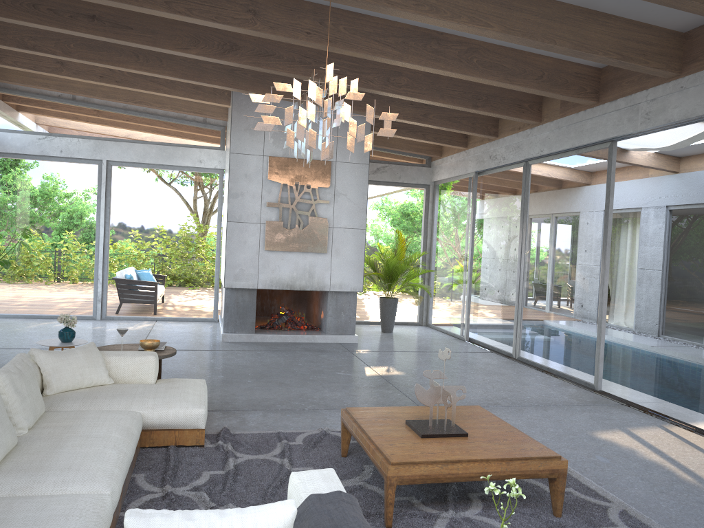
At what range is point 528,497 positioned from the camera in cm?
366

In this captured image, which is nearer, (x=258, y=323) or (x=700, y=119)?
(x=700, y=119)

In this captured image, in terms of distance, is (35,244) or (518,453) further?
(35,244)

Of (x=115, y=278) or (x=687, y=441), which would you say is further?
(x=115, y=278)

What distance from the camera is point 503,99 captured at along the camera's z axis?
761 centimetres

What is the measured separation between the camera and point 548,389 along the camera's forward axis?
6654 mm

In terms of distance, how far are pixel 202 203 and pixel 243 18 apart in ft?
17.5

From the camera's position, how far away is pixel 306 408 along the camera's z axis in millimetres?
5402

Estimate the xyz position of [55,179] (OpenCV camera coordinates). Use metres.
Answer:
(-4.90, -1.39, 10.07)

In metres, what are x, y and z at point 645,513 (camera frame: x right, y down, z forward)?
(1.70, 1.44, 3.53)

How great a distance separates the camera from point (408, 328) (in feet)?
36.2

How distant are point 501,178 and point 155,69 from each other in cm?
506

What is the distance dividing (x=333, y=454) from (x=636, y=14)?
442 centimetres

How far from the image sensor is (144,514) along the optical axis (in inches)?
69.4

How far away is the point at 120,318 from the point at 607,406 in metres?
7.79

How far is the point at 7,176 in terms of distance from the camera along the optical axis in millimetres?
9897

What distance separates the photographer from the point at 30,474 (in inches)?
113

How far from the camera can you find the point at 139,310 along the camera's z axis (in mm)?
10462

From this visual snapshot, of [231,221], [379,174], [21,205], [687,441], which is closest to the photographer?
[687,441]

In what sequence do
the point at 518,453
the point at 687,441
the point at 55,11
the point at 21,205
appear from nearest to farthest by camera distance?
the point at 518,453 → the point at 687,441 → the point at 55,11 → the point at 21,205

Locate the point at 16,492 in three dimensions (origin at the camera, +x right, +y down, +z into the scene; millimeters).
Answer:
(-1509, 1029, 2745)

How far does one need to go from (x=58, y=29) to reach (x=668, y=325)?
10887 millimetres

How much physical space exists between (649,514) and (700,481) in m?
0.84
